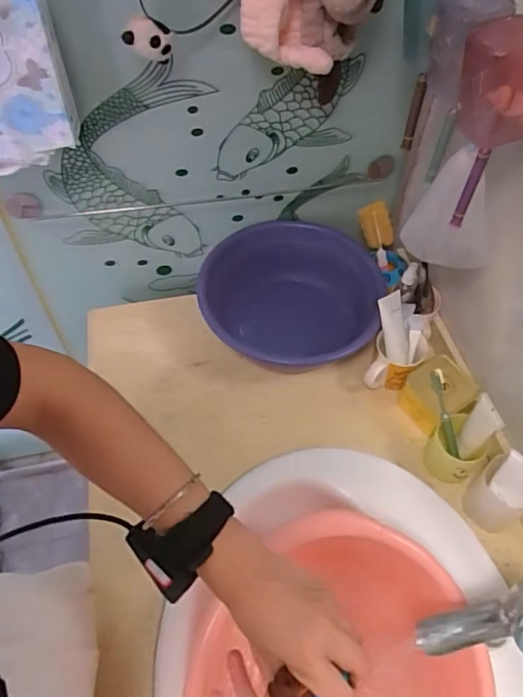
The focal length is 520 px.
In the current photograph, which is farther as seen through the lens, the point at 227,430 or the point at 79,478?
the point at 79,478

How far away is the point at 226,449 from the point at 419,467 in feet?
1.00

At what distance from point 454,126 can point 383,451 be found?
49.7 cm

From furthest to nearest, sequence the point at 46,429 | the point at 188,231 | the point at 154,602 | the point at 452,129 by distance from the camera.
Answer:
the point at 188,231 > the point at 154,602 > the point at 452,129 > the point at 46,429

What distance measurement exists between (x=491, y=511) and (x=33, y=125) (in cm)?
82.4

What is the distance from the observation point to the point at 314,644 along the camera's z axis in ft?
1.35

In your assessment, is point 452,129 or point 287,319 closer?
point 452,129

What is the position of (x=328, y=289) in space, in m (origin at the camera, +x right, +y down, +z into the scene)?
(0.124, -0.111, 0.944)

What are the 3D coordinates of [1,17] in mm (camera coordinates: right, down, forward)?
(-289, -370, 562)

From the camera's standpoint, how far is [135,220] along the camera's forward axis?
0.90m

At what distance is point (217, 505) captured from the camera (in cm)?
44.8

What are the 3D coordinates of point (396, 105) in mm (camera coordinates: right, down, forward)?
(215, -387, 779)

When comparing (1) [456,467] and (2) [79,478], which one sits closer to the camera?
(1) [456,467]

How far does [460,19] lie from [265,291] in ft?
1.90

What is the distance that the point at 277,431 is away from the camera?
851mm

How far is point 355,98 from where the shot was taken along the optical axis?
2.545 feet

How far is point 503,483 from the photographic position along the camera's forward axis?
70.3cm

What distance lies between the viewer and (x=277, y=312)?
96.4 cm

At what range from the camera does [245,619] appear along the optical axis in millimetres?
424

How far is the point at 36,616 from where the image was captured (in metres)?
0.50

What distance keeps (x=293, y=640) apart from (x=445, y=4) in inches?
24.57

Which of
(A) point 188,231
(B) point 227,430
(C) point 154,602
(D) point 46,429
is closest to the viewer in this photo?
(D) point 46,429

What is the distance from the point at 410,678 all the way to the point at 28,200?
2.834 ft
